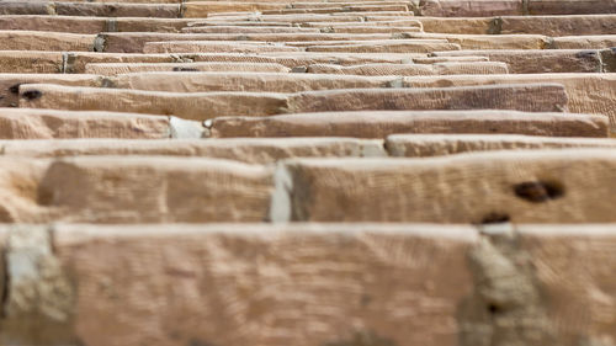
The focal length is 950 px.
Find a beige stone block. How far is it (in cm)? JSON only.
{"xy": [412, 122], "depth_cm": 337.0}
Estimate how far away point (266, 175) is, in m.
2.922
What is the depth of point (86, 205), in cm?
288.6
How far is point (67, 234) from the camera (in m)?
2.657
